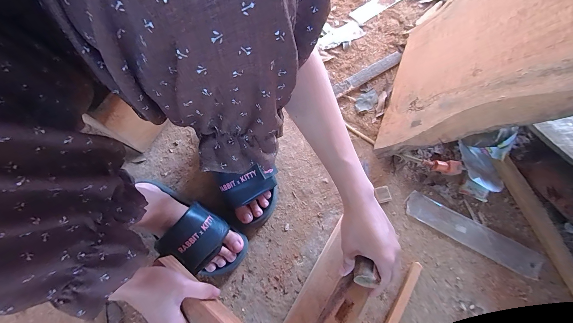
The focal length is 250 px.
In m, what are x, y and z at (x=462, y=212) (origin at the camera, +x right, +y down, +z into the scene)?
(0.371, 0.106, 0.533)

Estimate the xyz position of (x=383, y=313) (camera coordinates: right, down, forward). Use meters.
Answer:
(0.177, 0.277, 0.463)

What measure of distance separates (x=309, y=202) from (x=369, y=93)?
0.317 metres

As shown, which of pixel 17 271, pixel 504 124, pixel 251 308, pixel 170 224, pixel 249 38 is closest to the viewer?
pixel 249 38

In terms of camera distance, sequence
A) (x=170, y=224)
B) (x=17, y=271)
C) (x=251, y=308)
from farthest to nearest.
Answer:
(x=251, y=308) > (x=170, y=224) > (x=17, y=271)

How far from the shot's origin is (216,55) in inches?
4.99

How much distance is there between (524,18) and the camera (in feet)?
1.234

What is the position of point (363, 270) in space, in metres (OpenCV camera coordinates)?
(0.102, 0.144, 0.335)

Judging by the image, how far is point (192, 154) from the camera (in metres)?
0.566

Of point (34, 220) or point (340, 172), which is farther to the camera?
point (340, 172)

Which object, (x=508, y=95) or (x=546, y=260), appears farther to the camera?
(x=546, y=260)

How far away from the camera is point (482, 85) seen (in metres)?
0.388

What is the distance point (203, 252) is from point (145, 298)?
0.113 m

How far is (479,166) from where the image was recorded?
0.566 metres

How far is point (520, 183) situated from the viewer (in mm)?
539

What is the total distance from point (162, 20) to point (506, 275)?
0.667 m

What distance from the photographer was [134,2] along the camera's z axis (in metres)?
0.108

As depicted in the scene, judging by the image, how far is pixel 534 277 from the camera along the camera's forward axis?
0.482 metres

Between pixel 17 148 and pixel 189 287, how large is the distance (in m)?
0.263

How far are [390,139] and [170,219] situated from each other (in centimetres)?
44.4

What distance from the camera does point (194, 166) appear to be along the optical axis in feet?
1.823

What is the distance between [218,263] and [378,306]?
0.302 metres

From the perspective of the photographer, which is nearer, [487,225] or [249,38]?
[249,38]
